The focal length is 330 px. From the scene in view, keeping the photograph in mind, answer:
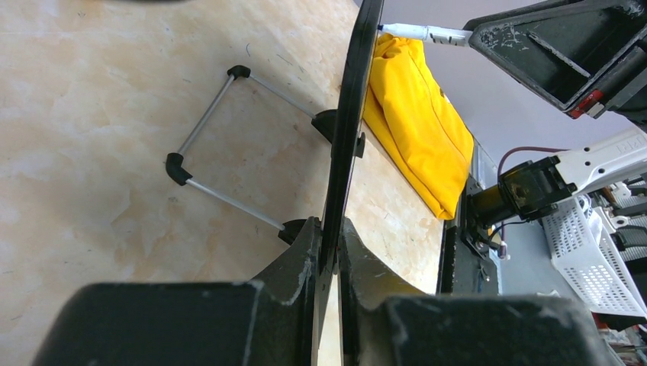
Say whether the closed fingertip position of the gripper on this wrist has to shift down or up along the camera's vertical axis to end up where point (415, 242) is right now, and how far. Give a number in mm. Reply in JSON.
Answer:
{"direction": "down", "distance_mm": 58}

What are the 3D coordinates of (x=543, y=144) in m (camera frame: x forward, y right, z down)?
(0.785, 0.516, -0.093)

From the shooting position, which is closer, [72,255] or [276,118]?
[72,255]

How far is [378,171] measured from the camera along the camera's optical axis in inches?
17.38

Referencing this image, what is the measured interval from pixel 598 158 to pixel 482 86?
348 mm

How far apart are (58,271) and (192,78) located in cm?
18.4

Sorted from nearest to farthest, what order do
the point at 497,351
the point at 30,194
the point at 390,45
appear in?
the point at 497,351 → the point at 30,194 → the point at 390,45

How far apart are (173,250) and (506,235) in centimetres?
65.7

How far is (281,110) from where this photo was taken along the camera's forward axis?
0.355 metres

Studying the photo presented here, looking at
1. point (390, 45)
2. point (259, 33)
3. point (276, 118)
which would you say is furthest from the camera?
point (390, 45)

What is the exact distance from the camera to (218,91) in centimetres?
30.5

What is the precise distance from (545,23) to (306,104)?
251 mm

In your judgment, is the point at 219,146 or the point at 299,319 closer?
the point at 299,319

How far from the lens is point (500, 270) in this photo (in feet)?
1.866

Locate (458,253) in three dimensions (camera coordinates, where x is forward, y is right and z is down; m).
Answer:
(0.483, 0.190, 0.104)

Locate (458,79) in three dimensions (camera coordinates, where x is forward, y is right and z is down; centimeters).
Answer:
(76.6, 30.2, -24.2)

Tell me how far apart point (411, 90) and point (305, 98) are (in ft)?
0.618

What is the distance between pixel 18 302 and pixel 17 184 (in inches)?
2.45

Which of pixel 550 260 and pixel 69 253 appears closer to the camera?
pixel 69 253

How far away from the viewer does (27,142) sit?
187 millimetres

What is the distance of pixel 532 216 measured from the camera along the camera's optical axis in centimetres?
51.4

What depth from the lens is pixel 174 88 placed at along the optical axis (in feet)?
0.892

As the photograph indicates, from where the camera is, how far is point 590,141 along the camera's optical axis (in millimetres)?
744

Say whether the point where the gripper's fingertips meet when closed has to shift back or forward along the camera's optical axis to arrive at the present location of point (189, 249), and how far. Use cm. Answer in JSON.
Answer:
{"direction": "forward", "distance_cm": 7.5}

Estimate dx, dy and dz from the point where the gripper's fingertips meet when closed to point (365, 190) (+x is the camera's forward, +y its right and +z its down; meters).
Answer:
(0.253, 0.045, -0.011)

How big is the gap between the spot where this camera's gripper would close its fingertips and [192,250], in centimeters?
12.3

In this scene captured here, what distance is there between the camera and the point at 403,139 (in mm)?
457
